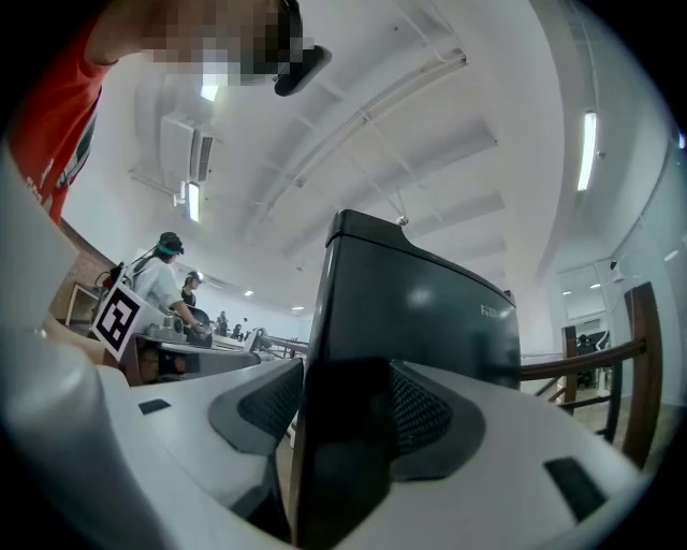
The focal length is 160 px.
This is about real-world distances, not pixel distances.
Q1. If I drew a straight line from pixel (465, 223) to pixel (269, 259), how long would it be?
A1. Approximately 559 cm.

Q2. If I drew a straight line from pixel (300, 305) to pixel (257, 334), how long would it be?
A2. Approximately 393 cm.

Q3. If I drew a straight line from pixel (472, 235) to pixel (452, 225), how long would it be?
A3. Approximately 74 cm.

Q4. What's the distance to pixel (300, 305) from the camera position?
A4. Approximately 641 cm.

Q5. Is pixel (472, 235) farther from the camera than pixel (296, 155)? Return a boolean.
A5. True

